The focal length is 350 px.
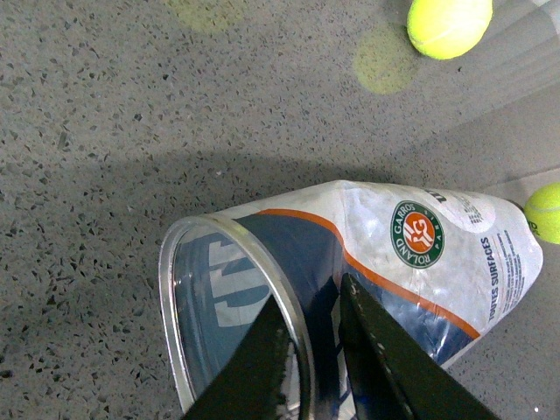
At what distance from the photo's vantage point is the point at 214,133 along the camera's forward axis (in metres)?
0.161

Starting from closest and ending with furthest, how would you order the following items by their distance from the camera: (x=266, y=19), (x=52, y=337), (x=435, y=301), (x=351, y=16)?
(x=52, y=337) → (x=435, y=301) → (x=266, y=19) → (x=351, y=16)

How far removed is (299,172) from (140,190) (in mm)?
86

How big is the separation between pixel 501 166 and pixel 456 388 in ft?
1.314

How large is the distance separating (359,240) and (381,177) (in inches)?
5.19

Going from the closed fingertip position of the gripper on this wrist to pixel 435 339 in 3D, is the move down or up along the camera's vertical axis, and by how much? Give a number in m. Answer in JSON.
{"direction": "down", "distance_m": 0.023}

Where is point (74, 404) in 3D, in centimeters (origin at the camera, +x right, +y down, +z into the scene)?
(-6.2, 5.8, 10.5)

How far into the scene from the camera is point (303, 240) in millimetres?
98

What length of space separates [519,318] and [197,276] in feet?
1.072

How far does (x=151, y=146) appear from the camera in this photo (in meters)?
0.140

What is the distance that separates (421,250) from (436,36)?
237 mm

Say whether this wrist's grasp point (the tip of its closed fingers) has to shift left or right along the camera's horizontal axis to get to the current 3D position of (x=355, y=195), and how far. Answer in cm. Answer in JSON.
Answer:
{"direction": "right", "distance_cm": 1.9}

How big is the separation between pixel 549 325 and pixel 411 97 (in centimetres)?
28.3

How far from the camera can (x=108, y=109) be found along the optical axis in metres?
0.133

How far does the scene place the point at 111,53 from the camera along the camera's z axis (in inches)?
5.48

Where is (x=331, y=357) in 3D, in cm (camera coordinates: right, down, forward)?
(1.3, 3.5, 8.7)

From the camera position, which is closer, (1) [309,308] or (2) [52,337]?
(1) [309,308]

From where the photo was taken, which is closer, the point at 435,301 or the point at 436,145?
the point at 435,301

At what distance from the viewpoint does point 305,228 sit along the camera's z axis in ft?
0.337

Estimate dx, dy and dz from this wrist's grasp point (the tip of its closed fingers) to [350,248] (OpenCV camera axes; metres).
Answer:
(0.014, -0.011, 0.012)

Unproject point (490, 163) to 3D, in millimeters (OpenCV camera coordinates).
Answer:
(223, -55, 367)

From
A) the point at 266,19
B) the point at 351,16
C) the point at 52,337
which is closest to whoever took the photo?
the point at 52,337

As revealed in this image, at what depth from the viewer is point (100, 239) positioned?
0.395ft

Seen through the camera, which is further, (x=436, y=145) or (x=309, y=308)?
(x=436, y=145)

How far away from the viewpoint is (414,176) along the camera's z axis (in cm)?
26.5

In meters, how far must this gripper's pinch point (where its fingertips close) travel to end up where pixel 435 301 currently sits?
0.054

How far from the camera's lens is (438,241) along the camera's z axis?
0.138 m
